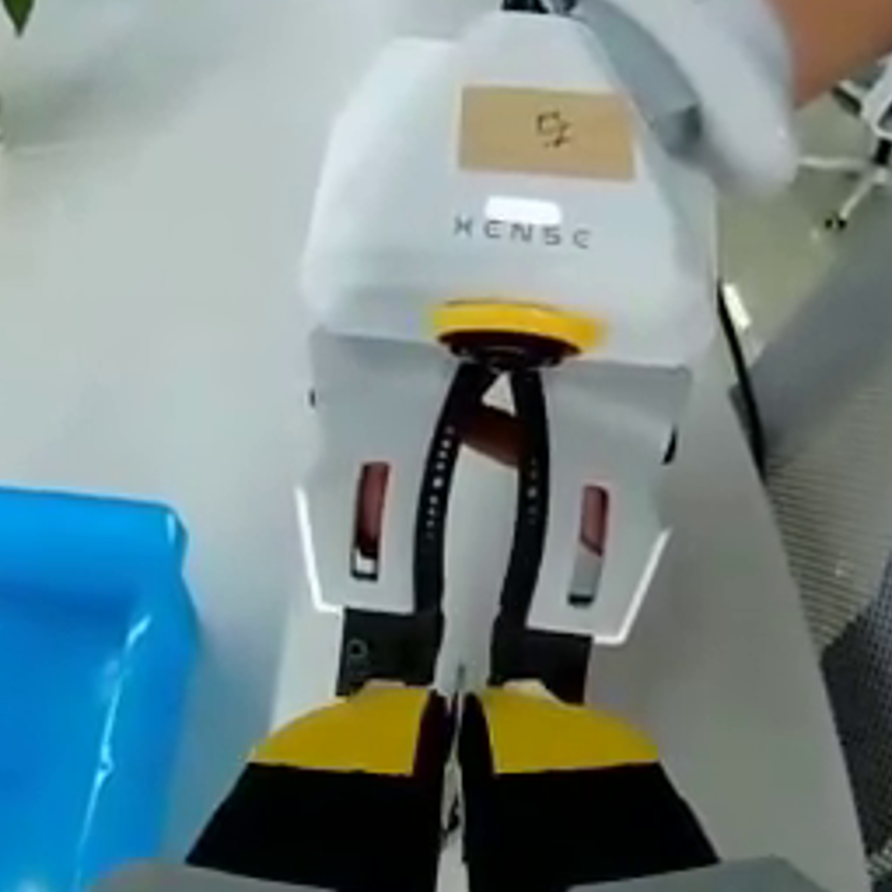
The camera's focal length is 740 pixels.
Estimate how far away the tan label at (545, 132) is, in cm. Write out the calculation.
True size ≈ 2.4 cm
Edge pixels: (459, 127), (630, 138)
Size in pixels = √((630 - 459)² + (138 - 127)²) = 171 px
Distance from the camera = focal length × true size / size in pixels = 740 × 2.4 / 171 = 10.4 cm
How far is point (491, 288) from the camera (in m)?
0.102
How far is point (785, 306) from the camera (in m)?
1.642
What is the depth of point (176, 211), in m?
0.441
